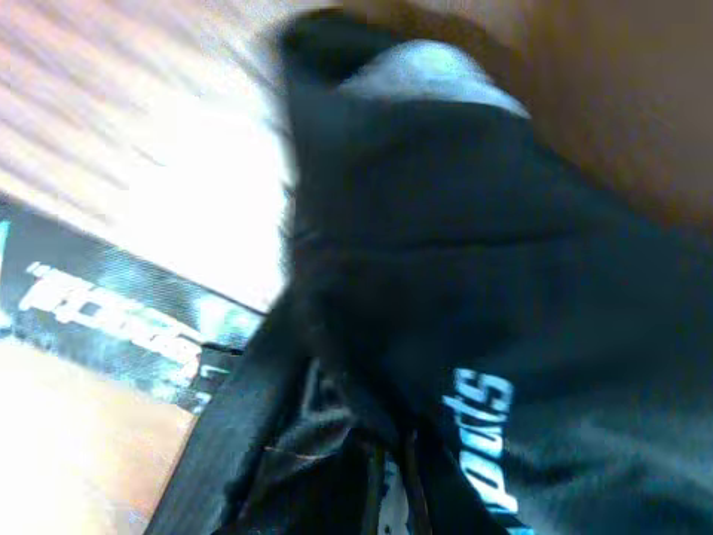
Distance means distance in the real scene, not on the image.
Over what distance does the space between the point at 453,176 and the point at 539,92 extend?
16 mm

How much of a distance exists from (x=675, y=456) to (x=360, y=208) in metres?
0.069

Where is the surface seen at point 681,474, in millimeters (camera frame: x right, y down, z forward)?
(57, 36, 80)

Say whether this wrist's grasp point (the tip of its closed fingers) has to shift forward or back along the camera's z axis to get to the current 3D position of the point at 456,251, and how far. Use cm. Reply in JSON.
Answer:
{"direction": "back", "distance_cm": 2.2}

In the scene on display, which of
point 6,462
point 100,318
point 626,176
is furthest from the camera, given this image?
point 6,462

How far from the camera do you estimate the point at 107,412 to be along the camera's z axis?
0.106 meters

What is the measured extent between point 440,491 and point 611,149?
0.053m

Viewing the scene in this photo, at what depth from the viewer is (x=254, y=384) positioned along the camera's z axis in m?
0.091

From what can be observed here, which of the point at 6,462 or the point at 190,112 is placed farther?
the point at 6,462

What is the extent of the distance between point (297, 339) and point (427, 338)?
0.023 metres

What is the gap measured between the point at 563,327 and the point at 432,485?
0.103 feet

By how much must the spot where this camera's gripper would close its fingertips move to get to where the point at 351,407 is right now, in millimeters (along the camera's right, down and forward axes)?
(-7, -9, -10)

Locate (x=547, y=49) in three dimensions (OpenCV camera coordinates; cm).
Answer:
(2.5, -2.9, 6.2)

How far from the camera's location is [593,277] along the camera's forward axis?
7.1cm

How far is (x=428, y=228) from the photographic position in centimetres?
7.2

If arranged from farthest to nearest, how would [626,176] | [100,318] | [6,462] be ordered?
[6,462] → [100,318] → [626,176]

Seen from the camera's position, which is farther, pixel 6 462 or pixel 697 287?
pixel 6 462

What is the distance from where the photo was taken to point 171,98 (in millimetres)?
73

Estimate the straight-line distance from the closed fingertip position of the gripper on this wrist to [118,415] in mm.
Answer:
58

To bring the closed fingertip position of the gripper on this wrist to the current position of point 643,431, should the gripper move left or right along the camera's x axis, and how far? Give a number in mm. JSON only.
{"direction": "right", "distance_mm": 42}

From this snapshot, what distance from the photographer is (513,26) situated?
0.201 ft

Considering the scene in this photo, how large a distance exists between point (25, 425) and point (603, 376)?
0.120 m

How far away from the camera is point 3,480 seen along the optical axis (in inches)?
4.80

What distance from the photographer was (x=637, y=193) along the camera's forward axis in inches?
2.66

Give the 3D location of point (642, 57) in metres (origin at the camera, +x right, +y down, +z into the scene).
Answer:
(0.038, -0.028, 0.060)

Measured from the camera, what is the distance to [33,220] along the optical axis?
8.6cm
